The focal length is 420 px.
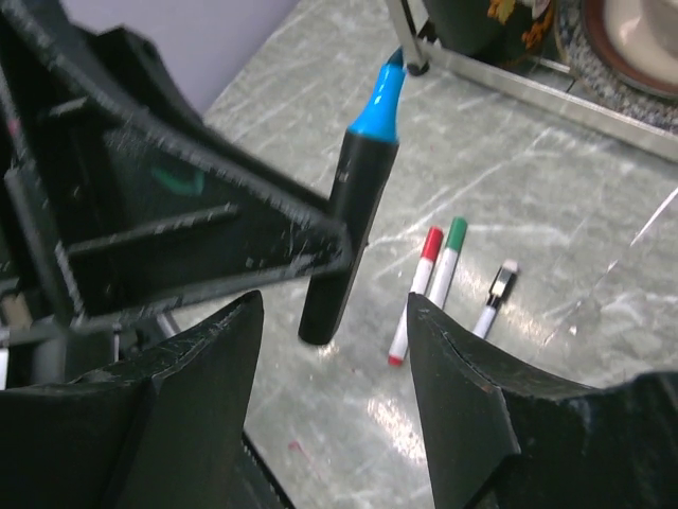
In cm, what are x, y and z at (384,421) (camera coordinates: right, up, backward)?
(3.0, -13.7, -33.7)

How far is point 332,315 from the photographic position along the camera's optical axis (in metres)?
0.139

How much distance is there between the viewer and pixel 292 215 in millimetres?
122

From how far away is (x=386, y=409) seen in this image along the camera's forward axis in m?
0.339

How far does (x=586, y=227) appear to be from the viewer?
1.057 ft

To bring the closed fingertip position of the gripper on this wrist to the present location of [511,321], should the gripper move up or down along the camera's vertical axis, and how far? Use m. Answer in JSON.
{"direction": "down", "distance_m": 0.035}

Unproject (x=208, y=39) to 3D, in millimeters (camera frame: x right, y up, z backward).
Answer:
(-185, 283, -549)

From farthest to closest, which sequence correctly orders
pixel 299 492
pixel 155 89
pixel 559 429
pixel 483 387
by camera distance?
pixel 299 492 > pixel 155 89 > pixel 483 387 > pixel 559 429

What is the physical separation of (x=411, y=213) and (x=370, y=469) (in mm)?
221

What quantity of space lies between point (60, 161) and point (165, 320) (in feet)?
1.284

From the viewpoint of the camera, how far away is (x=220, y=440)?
0.336ft

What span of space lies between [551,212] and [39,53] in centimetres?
33.7

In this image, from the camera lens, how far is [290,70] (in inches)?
20.77

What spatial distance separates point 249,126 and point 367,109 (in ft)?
1.431

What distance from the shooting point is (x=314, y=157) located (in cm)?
46.3

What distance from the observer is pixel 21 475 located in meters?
0.046

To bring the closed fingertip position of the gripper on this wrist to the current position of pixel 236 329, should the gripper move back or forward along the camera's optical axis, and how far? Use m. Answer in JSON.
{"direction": "back", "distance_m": 0.033}

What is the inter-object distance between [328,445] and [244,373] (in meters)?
0.260

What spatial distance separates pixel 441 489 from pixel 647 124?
1.026ft

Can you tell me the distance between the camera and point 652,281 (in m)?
0.292

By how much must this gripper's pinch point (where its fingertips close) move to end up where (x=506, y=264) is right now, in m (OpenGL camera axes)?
(0.131, 0.009, -0.178)

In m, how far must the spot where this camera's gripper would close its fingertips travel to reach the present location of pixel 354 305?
0.236

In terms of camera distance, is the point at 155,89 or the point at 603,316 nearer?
the point at 155,89

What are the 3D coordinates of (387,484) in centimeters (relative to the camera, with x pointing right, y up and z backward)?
(3.1, -17.9, -32.0)

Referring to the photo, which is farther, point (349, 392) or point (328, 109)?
point (328, 109)

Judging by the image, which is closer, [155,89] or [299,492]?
[155,89]

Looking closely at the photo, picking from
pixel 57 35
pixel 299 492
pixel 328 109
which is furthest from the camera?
pixel 328 109
